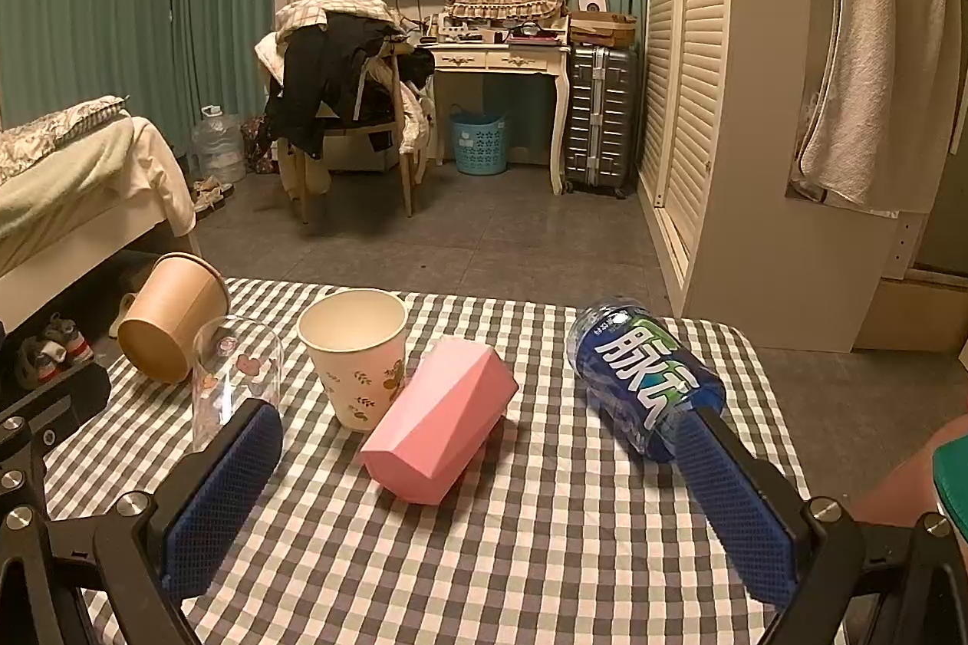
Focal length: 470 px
Is the 0.029 meters opening of the gripper wide enough for the pink box at column 440, row 419? Write 1 for yes and 0 for no.

0

how far and which way, in camera directions (left/right, up/down, forward/back), is the brown paper cup at column 350, row 334 from the pink box at column 440, row 419? Answer in metres.

left 0.07; up 0.04; forward 0.06

